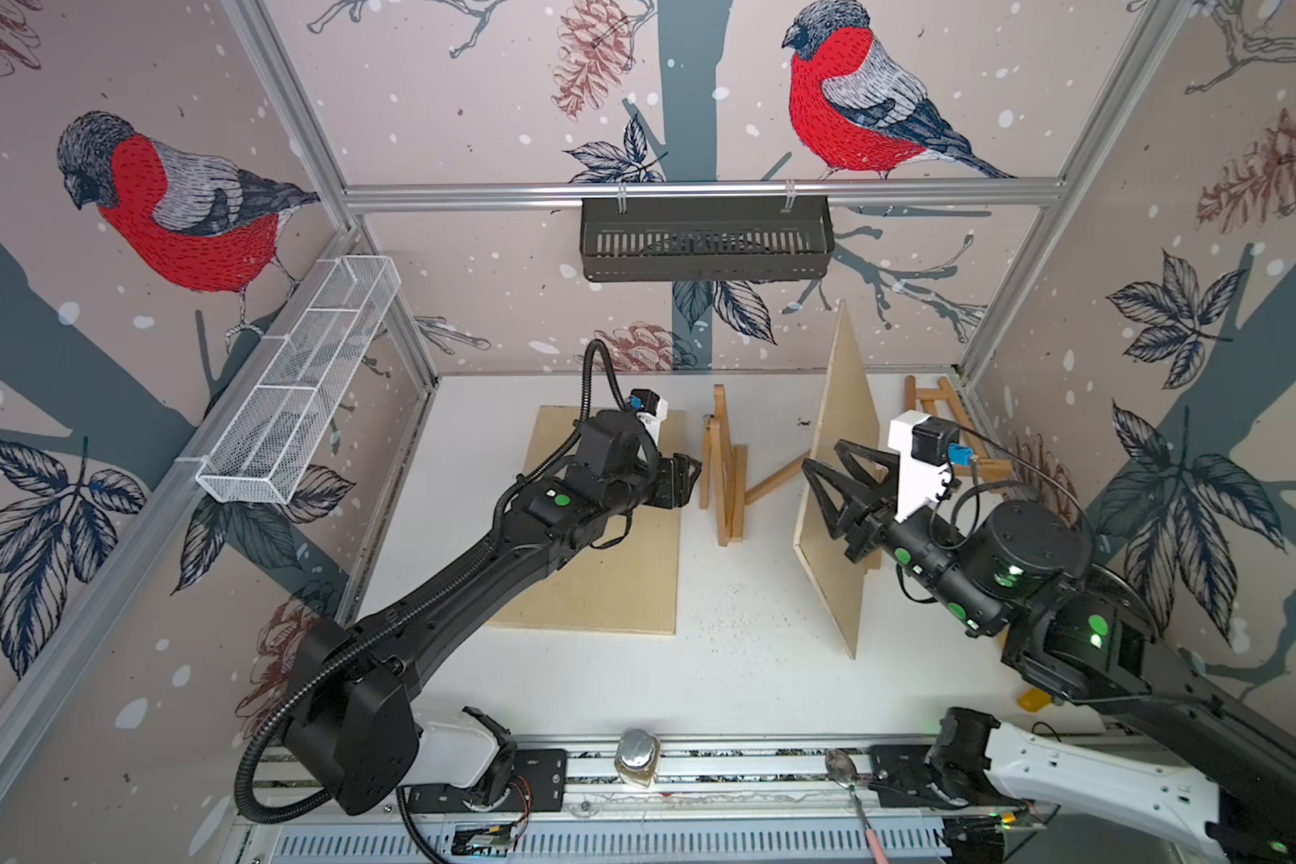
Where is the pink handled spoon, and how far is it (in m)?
(838, 763), 0.773 m
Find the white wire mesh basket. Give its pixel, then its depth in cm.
(261, 454), 71.1 cm
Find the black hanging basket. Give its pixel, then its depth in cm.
(760, 238), 95.4 cm
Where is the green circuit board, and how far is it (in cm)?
(498, 841), 71.1 cm
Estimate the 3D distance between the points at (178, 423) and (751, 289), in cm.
91.6
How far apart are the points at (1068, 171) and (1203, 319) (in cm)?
36.9
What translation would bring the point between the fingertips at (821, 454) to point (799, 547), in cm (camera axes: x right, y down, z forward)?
-1.1, 10.5, 5.0
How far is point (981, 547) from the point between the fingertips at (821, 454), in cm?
18.3
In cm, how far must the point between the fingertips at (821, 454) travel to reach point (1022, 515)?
19.4
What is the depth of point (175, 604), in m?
0.66
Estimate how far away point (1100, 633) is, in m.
0.43
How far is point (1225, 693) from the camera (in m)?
0.43
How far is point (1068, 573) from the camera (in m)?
0.39
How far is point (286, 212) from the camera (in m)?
0.84
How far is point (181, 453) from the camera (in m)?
0.65
